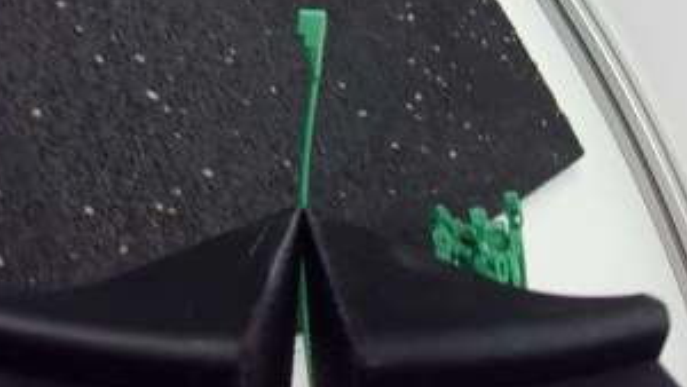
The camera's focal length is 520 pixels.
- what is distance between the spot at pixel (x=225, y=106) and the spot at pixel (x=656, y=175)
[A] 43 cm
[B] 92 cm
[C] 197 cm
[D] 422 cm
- A
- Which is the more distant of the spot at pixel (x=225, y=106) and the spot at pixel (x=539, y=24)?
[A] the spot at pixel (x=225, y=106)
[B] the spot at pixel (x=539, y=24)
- B
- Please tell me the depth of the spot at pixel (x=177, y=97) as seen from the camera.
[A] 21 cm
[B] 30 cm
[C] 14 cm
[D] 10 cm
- B
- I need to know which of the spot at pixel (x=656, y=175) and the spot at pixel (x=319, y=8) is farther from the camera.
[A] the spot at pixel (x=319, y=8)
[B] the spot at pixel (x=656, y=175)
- B
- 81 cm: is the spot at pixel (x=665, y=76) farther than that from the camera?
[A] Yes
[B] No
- B
